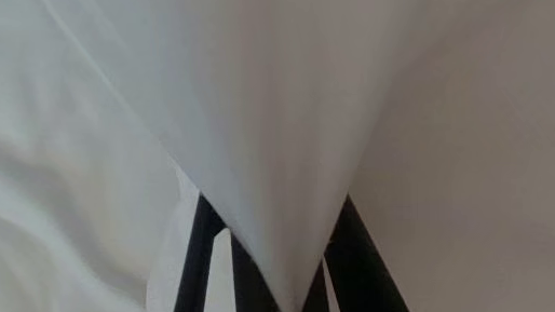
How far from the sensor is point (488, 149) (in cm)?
39.3

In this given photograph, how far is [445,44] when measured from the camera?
397 millimetres

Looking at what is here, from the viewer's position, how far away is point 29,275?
380 millimetres

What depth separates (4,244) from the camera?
1.252 feet

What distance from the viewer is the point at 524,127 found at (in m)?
0.39

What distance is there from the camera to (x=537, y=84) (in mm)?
396

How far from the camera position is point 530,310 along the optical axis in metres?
0.39

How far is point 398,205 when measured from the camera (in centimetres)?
39.2

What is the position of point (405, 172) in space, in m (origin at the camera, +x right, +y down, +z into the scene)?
(0.070, 0.009, 0.392)

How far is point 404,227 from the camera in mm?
392
